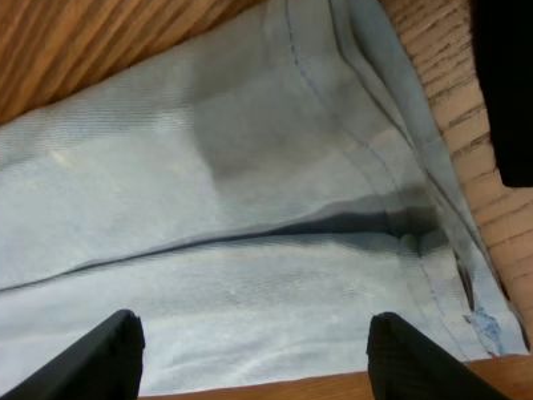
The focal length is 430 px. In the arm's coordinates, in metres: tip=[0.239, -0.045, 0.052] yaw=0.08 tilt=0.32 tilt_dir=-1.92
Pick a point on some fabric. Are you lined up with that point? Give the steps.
Fabric: at (223, 197)
Going straight down, the gripper lands at: (279, 167)
Error right in the image: about -0.018 m
Error up in the image: about -0.016 m
Image right, in the arm's axes = (cos(yaw), sin(yaw)) = (cos(0.08), sin(0.08)) = (0.997, 0.080)
Image up, in the arm's axes = (-sin(yaw), cos(yaw)) = (-0.080, 0.997)
Move = error right * image right + error up * image up = -0.018 * (0.997, 0.080) + (-0.016) * (-0.080, 0.997) = (-0.017, -0.017) m
Goal = tip + move = (0.239, -0.045) + (-0.017, -0.017) = (0.222, -0.062) m
Length of the move = sqrt((-0.017)^2 + (-0.017)^2) = 0.024 m
Lined up (within 0.02 m)? 0.024 >= 0.02, so no
